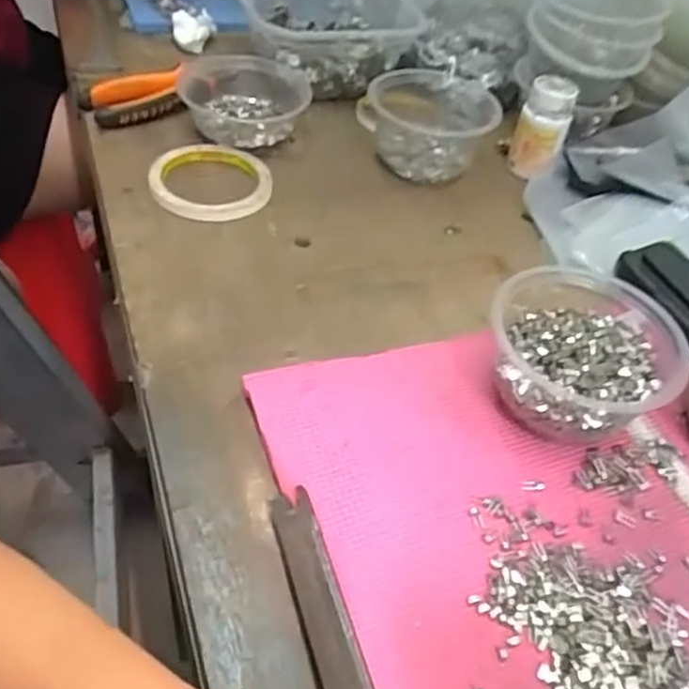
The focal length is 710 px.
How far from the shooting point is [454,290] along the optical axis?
1.777ft

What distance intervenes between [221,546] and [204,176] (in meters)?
0.336

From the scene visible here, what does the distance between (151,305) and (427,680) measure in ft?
0.970

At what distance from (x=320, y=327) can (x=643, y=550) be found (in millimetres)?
245

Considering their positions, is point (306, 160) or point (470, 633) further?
point (306, 160)

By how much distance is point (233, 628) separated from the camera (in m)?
0.340

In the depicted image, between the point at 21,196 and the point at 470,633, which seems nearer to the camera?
the point at 470,633

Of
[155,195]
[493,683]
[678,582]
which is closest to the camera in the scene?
[493,683]

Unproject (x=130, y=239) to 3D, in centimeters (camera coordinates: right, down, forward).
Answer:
(-16.1, -7.8, 53.4)

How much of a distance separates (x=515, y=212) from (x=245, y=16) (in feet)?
1.274

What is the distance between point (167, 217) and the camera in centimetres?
54.9

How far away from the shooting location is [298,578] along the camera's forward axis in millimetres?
344

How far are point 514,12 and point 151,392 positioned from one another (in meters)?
0.576

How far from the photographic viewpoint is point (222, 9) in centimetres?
80.4

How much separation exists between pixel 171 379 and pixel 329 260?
0.539 feet

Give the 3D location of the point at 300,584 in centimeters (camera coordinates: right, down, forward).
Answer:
(-2.1, 11.6, 34.2)

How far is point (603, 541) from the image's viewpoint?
0.380 m

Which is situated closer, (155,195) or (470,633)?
(470,633)

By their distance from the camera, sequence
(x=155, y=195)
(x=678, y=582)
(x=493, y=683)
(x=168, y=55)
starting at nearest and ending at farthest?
(x=493, y=683)
(x=678, y=582)
(x=155, y=195)
(x=168, y=55)

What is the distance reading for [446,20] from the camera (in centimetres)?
74.6

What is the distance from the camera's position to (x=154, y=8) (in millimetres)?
778

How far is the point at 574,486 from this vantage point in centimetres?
40.4

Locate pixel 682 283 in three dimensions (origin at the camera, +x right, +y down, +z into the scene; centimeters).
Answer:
(26.6, -4.8, 54.7)
